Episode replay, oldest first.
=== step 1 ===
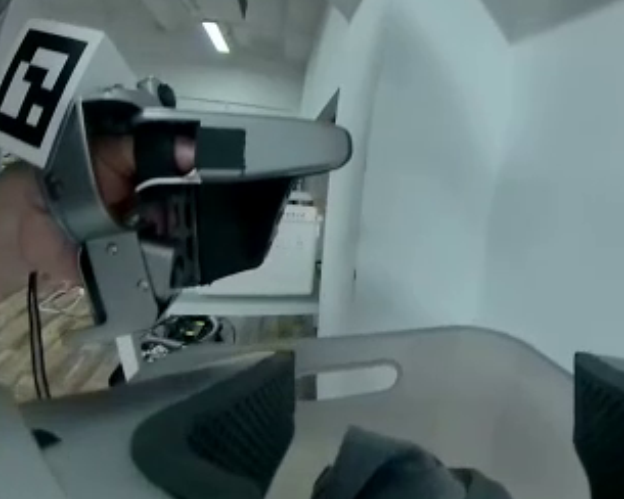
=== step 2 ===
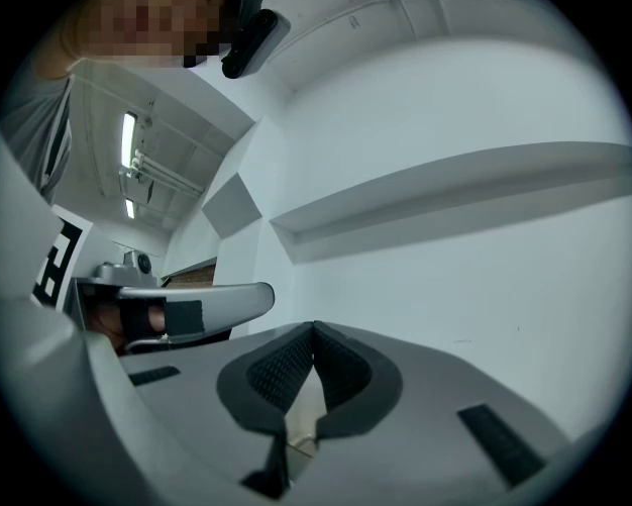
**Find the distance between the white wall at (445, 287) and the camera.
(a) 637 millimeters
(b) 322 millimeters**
b

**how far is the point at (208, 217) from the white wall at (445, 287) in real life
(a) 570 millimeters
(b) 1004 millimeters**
b

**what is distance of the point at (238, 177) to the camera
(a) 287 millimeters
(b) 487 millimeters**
b

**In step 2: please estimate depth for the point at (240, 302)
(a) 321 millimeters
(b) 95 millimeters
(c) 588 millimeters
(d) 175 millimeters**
b

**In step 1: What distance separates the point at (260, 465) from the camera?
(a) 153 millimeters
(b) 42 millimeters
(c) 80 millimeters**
c

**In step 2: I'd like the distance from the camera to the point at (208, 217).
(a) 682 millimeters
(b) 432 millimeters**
a

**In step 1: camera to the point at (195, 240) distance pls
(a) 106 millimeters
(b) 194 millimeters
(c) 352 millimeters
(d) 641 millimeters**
b

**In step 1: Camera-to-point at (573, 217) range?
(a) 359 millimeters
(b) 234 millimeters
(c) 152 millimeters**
b

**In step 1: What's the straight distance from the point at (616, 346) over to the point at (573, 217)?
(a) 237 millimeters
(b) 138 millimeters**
b

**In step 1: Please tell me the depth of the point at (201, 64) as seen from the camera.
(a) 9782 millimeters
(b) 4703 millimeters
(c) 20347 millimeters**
b

